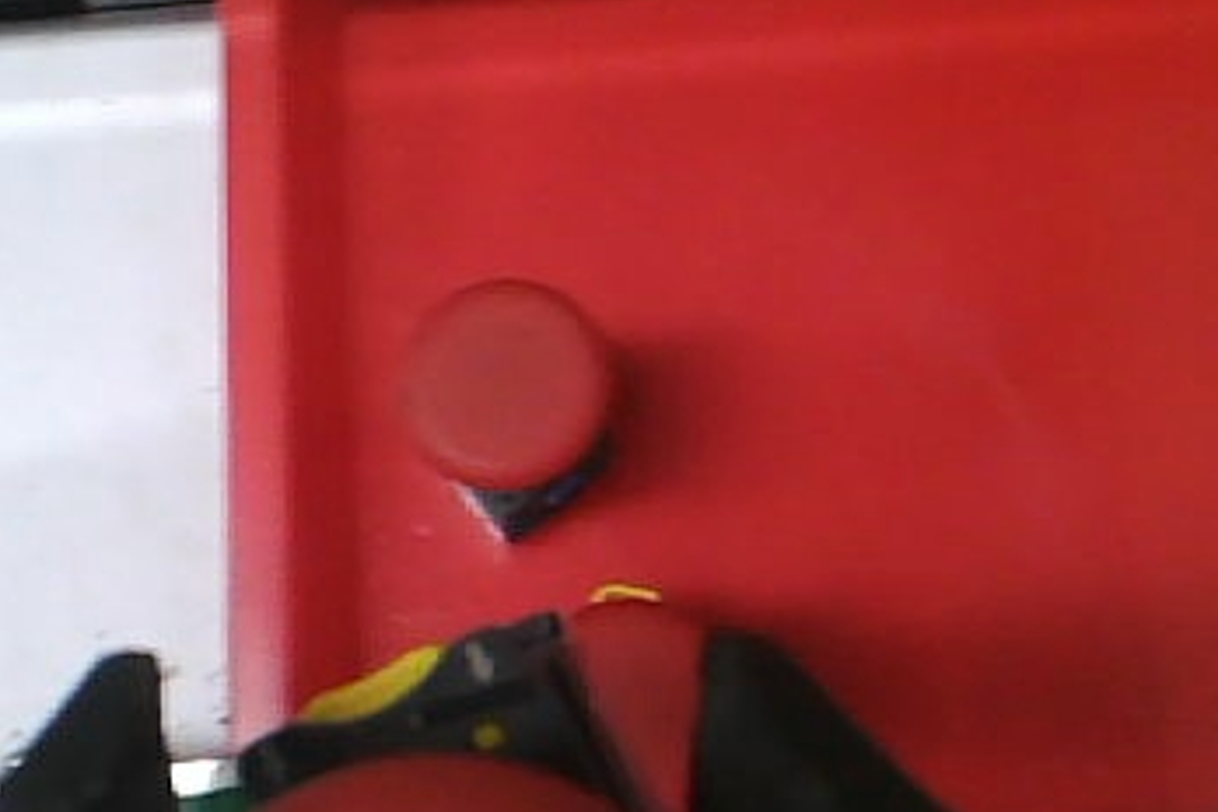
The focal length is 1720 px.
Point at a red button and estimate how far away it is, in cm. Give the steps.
Position in the image: (512, 376)
Opposite edges: (404, 385), (614, 385)
Span in the image = 614 - 404 = 210 px
True span: about 3.7 cm
Distance from the camera = focal length * true span / span in the image = 1720 * 3.7 / 210 = 30.3 cm
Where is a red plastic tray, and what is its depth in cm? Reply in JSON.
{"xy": [1062, 246], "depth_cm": 37.9}
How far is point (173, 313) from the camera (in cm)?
39.1
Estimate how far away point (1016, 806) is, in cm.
34.7
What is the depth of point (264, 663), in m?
0.338
